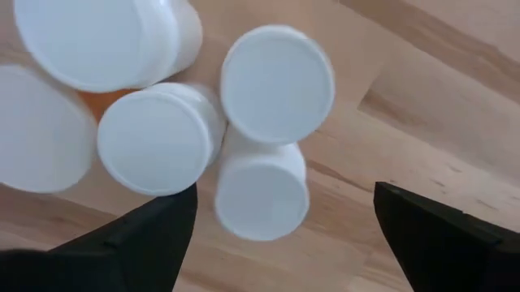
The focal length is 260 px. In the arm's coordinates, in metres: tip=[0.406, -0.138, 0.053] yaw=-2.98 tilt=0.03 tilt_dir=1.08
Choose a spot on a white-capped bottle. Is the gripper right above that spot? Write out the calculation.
White-capped bottle: pixel (262, 191)
Spot straight below the gripper: (289, 190)
Gap right in the picture ≈ -0.011 m
Gap up in the picture ≈ 0.008 m
Picture right, in the arm's axes = (cos(yaw), sin(yaw)) = (cos(-2.98), sin(-2.98)) = (-0.987, -0.161)
Picture up, in the arm's axes = (-sin(yaw), cos(yaw)) = (0.161, -0.987)
Move = gap right × picture right + gap up × picture up = -0.011 × (-0.987, -0.161) + 0.008 × (0.161, -0.987) = (0.012, -0.006) m
New position = tip + move = (0.406, -0.138) + (0.012, -0.006) = (0.418, -0.144) m
Length of the move = √(0.012² + (-0.006)²) = 0.013 m
Lined up (within 0.02 m)? 0.013 < 0.02, so yes
